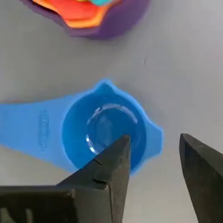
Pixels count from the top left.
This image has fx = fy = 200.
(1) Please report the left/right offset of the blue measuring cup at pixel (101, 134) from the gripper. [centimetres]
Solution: left 3.7 centimetres
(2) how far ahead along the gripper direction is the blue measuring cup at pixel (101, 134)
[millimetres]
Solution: approximately 26 millimetres
